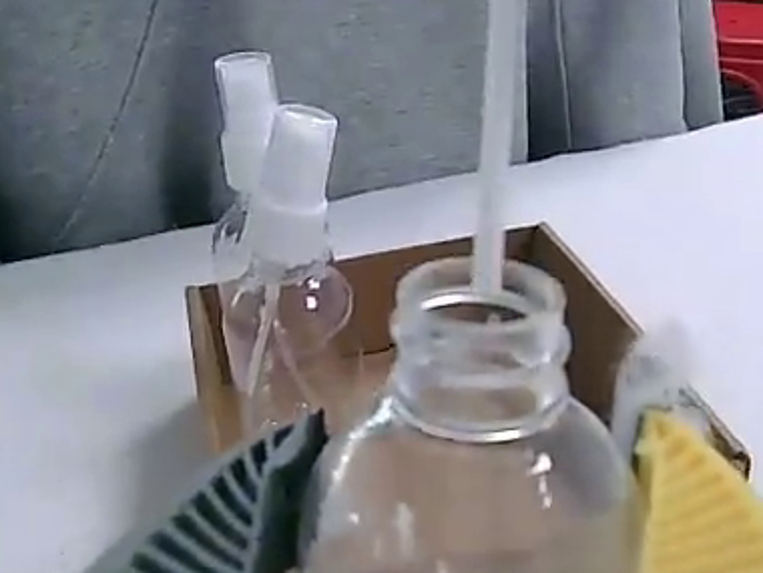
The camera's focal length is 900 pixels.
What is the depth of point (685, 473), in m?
0.103
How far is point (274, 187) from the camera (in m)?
0.263
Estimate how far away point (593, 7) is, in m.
0.529
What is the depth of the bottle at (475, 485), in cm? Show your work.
True span ~ 4.0 cm
Endpoints: (310, 485), (635, 485)
Span in pixels = 635 - 310 = 325 px
Distance from the camera = focal length * true span / span in pixels = 900 * 4.0 / 325 = 11.1 cm
